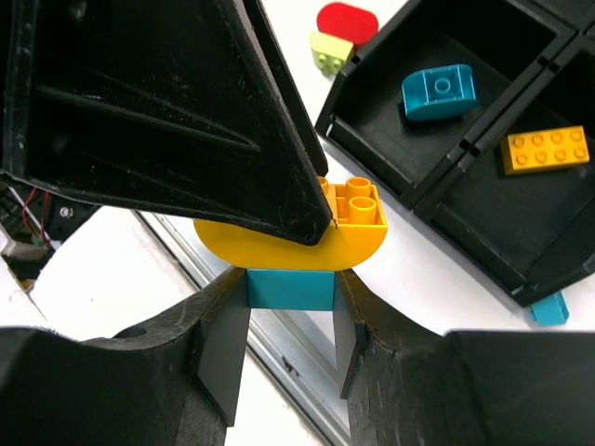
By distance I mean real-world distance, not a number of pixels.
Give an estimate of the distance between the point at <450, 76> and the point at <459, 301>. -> Straight line: 20.3cm.
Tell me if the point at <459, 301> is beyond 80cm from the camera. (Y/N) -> N
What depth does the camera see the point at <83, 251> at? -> Around 38.9cm.
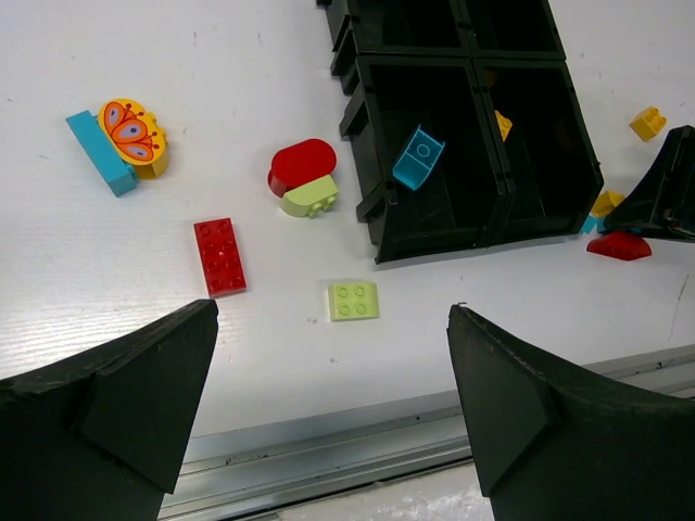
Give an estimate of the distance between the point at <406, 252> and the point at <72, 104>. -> Straight line: 32.5cm.
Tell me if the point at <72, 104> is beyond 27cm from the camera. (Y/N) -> Y
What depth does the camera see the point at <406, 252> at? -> Around 39.7cm.
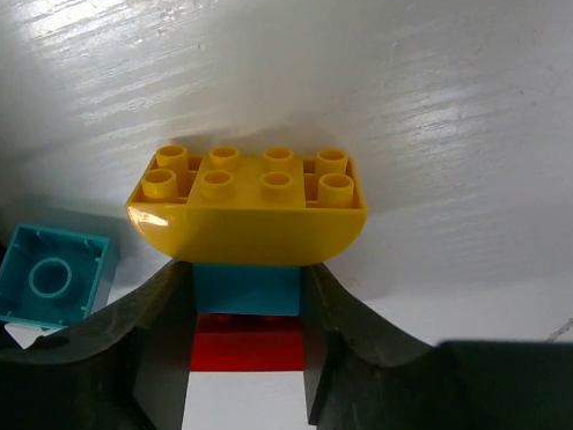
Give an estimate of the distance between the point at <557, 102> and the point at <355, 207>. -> Straight line: 6.9cm.
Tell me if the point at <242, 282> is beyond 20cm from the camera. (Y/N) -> N
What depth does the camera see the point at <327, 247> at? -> Around 12.4cm.
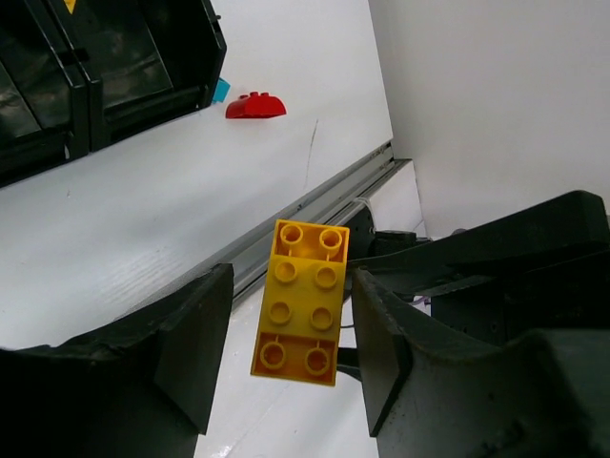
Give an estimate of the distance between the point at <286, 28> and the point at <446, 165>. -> Straight line: 40.1cm.
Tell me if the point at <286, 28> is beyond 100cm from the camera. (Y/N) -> N
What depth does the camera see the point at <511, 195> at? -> Around 66.2cm.
